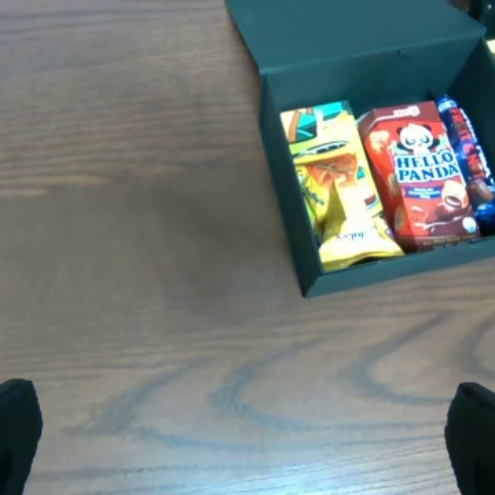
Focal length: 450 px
claw alignment to the lid located at (299, 32) (centimetres; positive means left and down)	-5, -7
the Hello Panda box located at (415, 167) forward offset from the gripper tips along the tool axis (centimetres)	30
gripper advance to level with the lid located at (299, 32) (centimetres)	38
side shift to align with the Hello Panda box located at (415, 167) (centimetres; count left as positive)	-15
